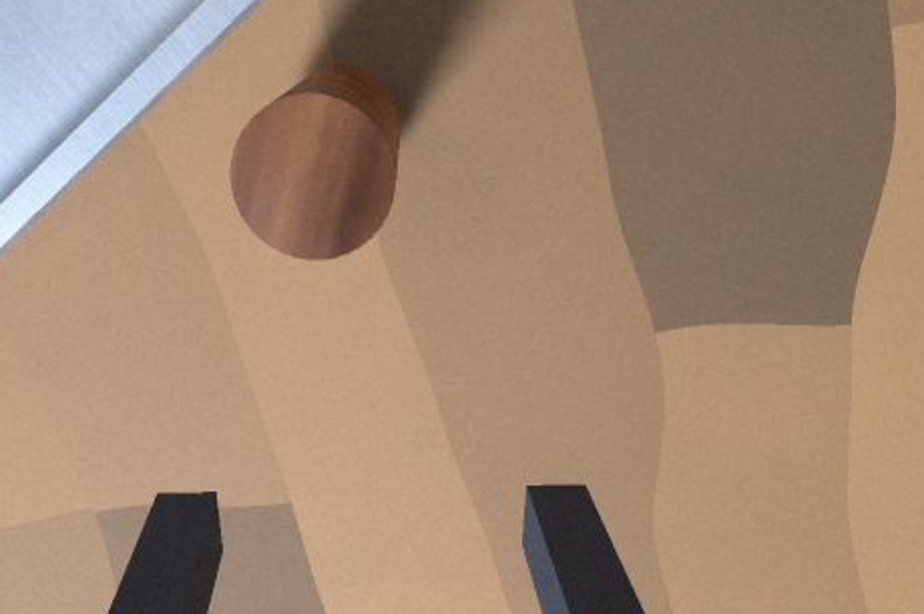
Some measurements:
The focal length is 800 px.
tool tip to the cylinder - 0.05 m
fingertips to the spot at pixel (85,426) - 0.12 m
